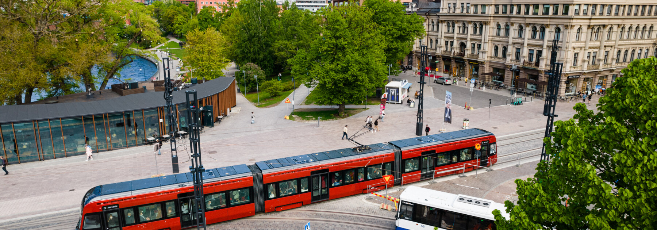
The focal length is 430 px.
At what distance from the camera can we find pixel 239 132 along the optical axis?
1502 inches

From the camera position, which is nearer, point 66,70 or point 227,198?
point 227,198

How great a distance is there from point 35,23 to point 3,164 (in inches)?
786

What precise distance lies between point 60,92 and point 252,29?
29.6 m

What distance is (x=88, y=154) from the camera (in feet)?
99.3

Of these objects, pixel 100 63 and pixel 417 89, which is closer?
pixel 100 63

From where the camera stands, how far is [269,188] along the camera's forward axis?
21484 mm

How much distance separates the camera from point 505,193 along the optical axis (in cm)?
2442

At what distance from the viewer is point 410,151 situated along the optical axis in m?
24.6

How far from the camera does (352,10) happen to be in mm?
44594

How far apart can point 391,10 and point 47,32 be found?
39493mm

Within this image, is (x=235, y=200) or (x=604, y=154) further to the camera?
(x=235, y=200)

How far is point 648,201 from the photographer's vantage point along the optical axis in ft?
31.8

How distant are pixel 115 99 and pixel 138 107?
12.8 ft

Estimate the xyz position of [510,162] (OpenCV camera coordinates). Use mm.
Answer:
(12492, 3270, 29484)

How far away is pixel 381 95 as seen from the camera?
176 ft

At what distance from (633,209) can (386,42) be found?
48173mm

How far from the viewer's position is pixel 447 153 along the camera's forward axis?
25.9m

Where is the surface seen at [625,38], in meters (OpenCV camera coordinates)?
(38.20, -9.90, 55.31)

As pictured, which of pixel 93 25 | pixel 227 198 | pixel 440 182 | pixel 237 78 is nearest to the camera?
pixel 227 198

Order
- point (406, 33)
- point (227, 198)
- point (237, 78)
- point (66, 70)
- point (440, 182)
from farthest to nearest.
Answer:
point (237, 78), point (406, 33), point (66, 70), point (440, 182), point (227, 198)

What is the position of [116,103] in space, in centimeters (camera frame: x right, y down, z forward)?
(-1688, -94, 3416)

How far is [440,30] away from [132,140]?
53409 mm
